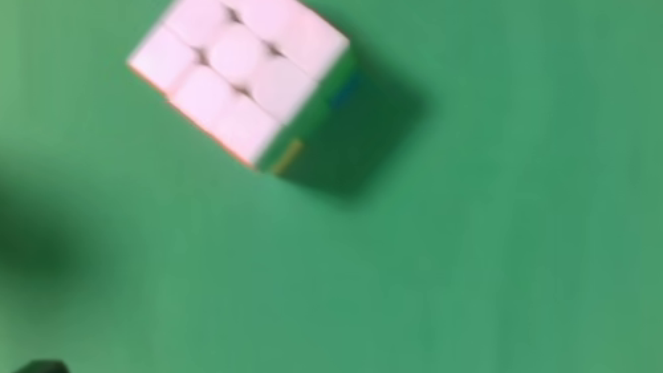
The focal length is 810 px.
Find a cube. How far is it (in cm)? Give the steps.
Position in the image: (240, 57)
Edges: (173, 1), (321, 120)
Size in the image = sqrt((321 - 173)^2 + (120 - 1)^2) = 190 px
True size ≈ 7.4 cm
Distance = focal length * true size / size in the image = 810 * 7.4 / 190 = 31.5 cm
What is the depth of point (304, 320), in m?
0.34
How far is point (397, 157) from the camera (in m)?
0.34
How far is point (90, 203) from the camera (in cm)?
34.4
